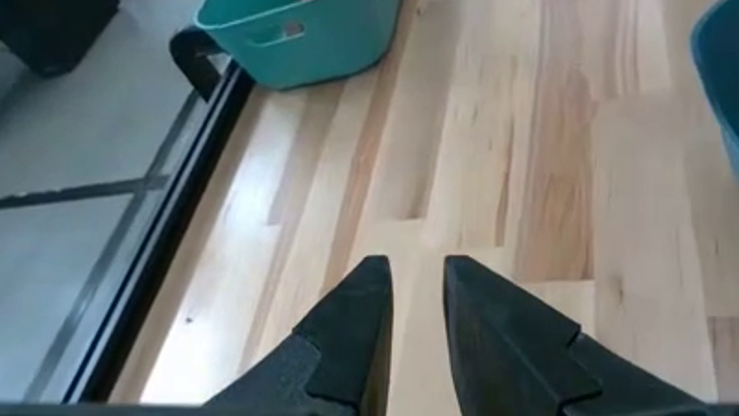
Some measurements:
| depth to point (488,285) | 92 mm |
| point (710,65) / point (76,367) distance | 370 mm |
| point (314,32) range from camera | 418 mm |
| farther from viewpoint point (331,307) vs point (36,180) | point (36,180) |
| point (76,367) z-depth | 361 mm |
